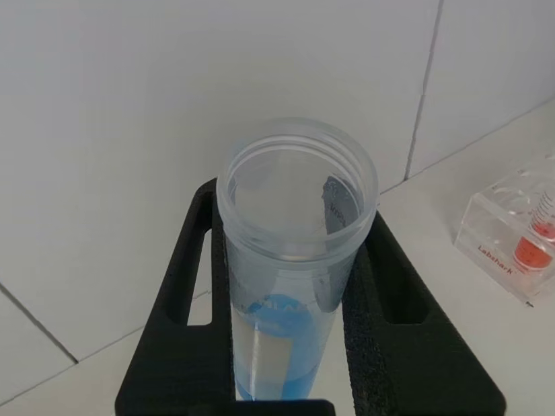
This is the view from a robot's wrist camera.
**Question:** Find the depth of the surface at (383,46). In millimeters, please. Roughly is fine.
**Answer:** about 370 mm

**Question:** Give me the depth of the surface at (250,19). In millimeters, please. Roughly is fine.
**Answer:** about 284 mm

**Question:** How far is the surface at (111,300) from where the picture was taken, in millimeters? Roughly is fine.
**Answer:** about 362 mm

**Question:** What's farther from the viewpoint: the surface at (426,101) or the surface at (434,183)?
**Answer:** the surface at (434,183)

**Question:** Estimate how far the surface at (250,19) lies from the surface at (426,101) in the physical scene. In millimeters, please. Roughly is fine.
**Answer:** about 237 mm

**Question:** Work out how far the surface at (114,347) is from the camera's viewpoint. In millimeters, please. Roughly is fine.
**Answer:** about 402 mm

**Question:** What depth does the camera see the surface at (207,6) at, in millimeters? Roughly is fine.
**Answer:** about 263 mm

